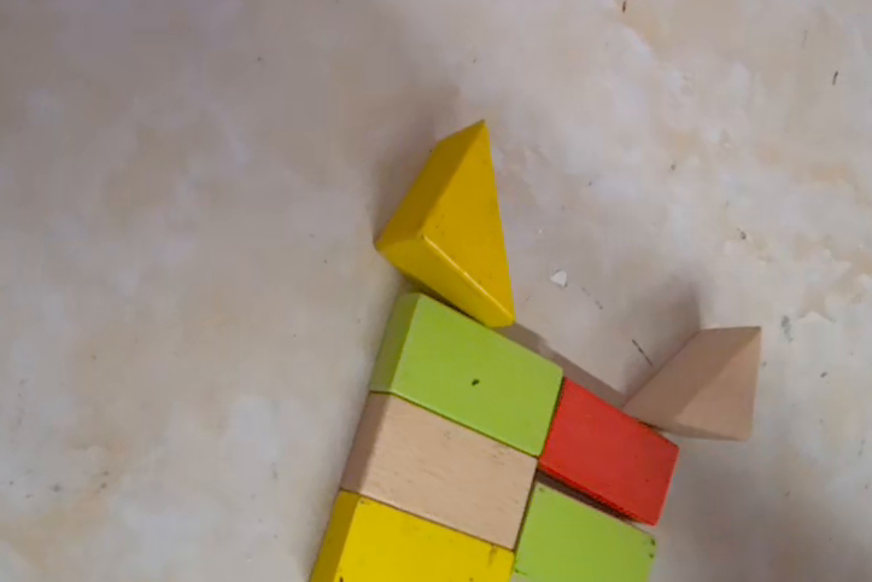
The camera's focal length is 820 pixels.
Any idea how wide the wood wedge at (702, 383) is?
about 3.8 centimeters
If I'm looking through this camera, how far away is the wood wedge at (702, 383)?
about 28.8 centimeters
